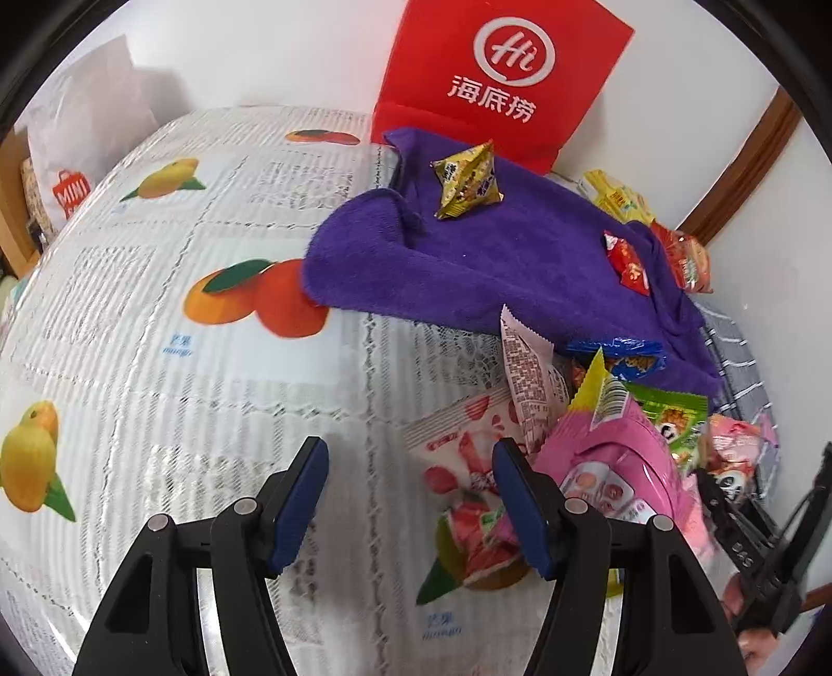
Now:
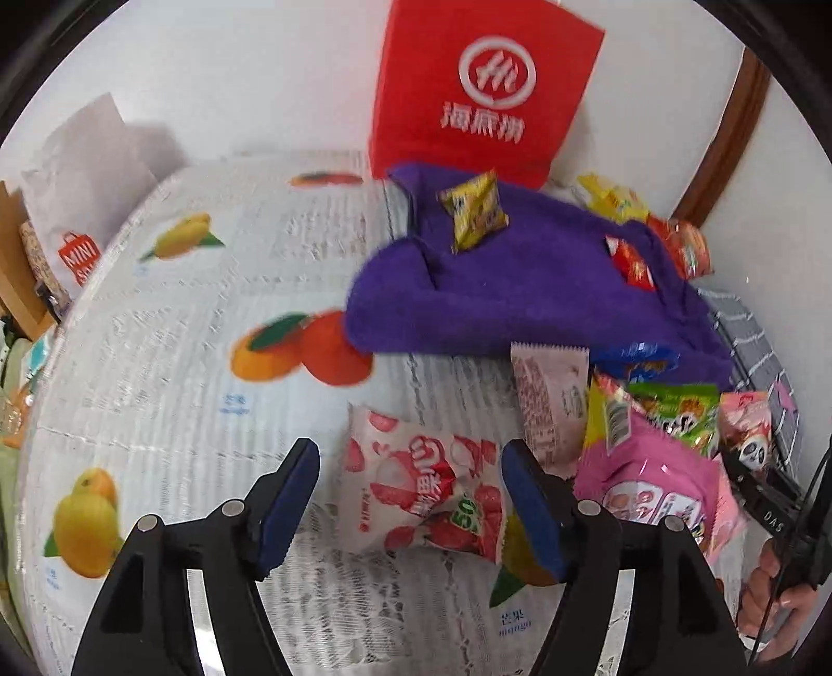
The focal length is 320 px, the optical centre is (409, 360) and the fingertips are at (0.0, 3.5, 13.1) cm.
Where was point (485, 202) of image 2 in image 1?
[477, 171]
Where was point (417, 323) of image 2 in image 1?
[381, 280]
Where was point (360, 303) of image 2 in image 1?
[321, 251]
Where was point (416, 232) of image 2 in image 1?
[398, 189]
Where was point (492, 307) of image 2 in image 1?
[467, 274]
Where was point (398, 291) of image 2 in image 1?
[365, 245]
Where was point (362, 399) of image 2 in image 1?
[309, 353]
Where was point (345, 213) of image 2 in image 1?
[332, 169]
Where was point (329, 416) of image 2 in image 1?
[271, 368]
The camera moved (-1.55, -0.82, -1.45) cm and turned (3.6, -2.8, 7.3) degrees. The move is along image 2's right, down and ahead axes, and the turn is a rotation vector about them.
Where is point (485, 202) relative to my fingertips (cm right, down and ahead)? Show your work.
In image 1: (477, 171)
Lens distortion: too large to triangulate
Depth ≈ 21.7 cm
Right of the camera ≈ 5.7 cm
Down from the camera ≈ -12.0 cm
Offset = (right, down, depth) - fingertips = (5.7, -12.0, 21.7) - (0.0, 3.5, 13.1) = (5.7, -15.5, 8.6) cm
Is that point where the fingertips would close? no
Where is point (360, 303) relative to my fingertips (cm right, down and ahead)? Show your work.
In image 1: (321, 251)
Lens distortion: too large to triangulate
Depth ≈ 16.2 cm
Right of the camera = (x - centre x) × depth / focal length = (360 - 409) × 16.2 / 320 = -2.5 cm
Down from the camera = (y - centre y) × depth / focal length = (303 - 360) × 16.2 / 320 = -2.9 cm
Offset = (right, down, depth) - fingertips = (-2.5, -2.9, 16.2) - (0.0, 3.5, 13.1) = (-2.5, -6.4, 3.1) cm
Is that point where the fingertips would close? no
